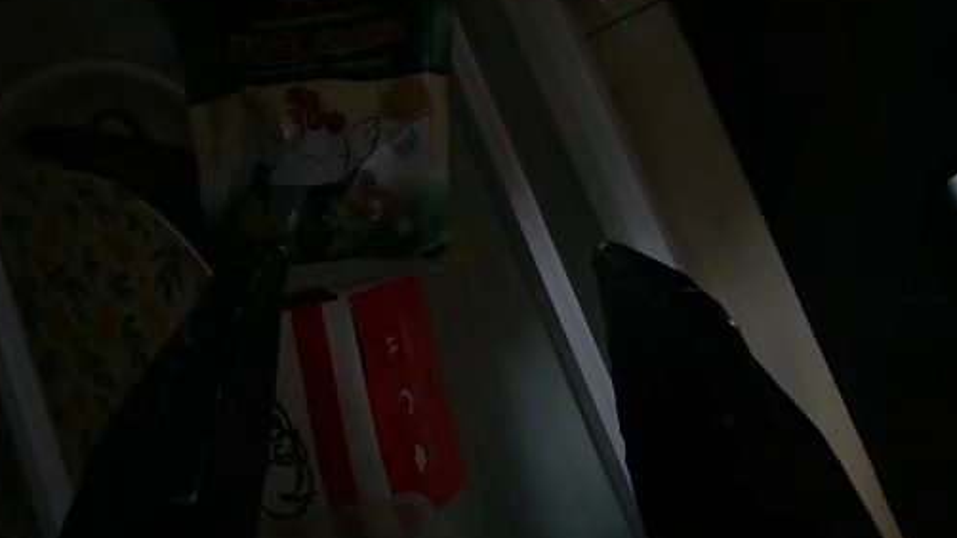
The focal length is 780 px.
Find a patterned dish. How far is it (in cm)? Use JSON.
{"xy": [103, 281], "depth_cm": 31.6}
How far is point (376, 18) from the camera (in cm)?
33.2
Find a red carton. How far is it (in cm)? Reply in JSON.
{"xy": [380, 393], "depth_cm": 32.1}
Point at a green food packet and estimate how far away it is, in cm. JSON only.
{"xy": [334, 107], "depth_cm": 33.1}
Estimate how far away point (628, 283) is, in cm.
10.3
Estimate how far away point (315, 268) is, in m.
0.338
